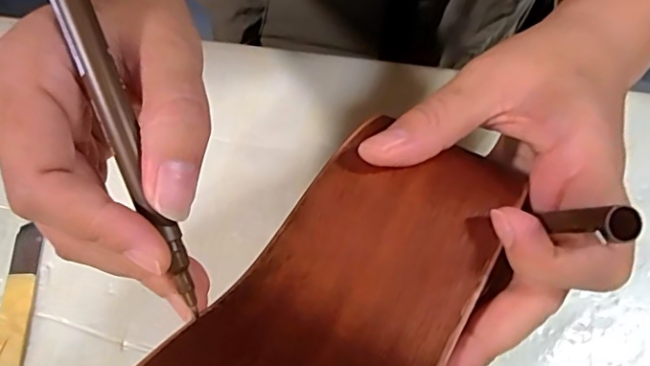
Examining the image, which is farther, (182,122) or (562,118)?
(562,118)

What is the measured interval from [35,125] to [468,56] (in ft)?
1.577

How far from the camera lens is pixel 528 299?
188 mm

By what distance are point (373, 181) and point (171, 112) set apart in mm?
79

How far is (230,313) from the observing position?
167 millimetres

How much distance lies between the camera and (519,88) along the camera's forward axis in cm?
21.0

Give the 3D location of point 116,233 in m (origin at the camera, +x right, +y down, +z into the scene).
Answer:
(-0.057, 0.014, 0.143)

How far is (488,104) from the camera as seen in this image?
8.24 inches

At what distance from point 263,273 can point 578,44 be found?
0.141m

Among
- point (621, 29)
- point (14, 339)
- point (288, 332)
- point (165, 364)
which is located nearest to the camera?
point (165, 364)

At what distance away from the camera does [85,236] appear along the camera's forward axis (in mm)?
143

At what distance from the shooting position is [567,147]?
190mm

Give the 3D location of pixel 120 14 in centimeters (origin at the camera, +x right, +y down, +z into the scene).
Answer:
(-6.3, -5.1, 16.8)

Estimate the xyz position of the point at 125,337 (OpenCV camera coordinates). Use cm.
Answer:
(-12.0, 9.2, 30.9)

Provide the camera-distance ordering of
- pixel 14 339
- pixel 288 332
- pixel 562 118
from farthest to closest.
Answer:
pixel 14 339, pixel 562 118, pixel 288 332

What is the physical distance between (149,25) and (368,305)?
0.368 feet

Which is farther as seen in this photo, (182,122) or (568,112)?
(568,112)

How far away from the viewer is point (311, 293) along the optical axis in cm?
18.2

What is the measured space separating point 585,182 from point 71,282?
0.278m

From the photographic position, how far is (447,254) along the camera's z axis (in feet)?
0.620

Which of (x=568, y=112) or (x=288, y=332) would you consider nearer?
(x=288, y=332)

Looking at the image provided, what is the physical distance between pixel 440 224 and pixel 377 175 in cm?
2.8

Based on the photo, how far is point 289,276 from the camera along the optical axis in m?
0.185
